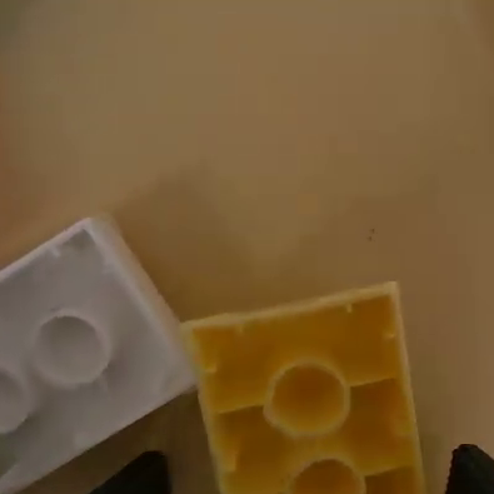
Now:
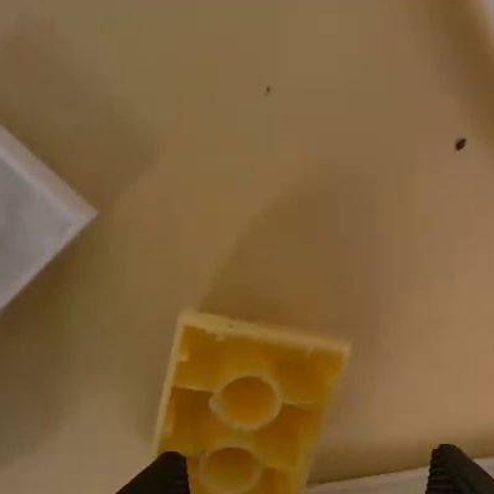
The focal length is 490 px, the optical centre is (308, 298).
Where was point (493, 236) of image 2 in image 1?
out of view
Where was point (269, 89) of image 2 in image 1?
[377, 234]
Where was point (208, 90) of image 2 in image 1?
[316, 227]
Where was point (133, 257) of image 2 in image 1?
hidden
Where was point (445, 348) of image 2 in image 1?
out of view
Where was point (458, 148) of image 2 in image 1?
out of view
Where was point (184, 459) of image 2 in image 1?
on the gripper
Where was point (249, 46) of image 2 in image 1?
[365, 192]
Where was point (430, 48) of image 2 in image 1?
out of view
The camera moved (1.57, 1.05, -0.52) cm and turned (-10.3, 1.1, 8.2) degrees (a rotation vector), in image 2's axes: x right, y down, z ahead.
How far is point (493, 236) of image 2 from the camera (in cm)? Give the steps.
In image 1: out of view, so can't triangulate
Depth by eye ≈ 11.0 cm
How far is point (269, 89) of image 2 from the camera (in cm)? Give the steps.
In image 1: (377, 234)
Lens distortion: small
Without the rotation = (377, 234) rotated by (10.3, -1.1, -8.2) degrees = (353, 133)
Parallax in x = 353 - 269 = 84 px
Pixels from centre = 353 - 308 = 45 px
Depth = (focal length * move right - pixels from centre * move ahead) / parallax = (490 * 1.57 - 45 * (-0.52)) / 84 = (769.3 - (-23.4)) / 84 = 792.7 / 84 = 9.4 cm
